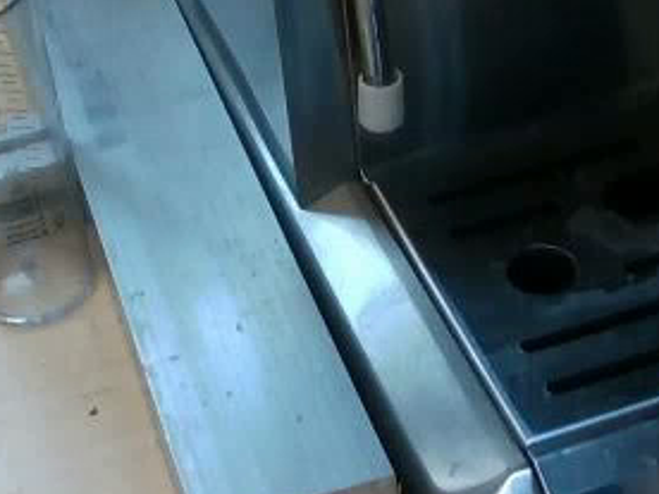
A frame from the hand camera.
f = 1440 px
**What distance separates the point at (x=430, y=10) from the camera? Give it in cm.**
39.2 cm

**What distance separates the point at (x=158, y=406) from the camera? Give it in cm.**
37.0 cm

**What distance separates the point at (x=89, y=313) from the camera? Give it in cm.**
47.1 cm

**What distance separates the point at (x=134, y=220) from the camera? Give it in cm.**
42.4 cm

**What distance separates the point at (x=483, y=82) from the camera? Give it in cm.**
41.4 cm

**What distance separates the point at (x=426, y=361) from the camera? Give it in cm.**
37.0 cm

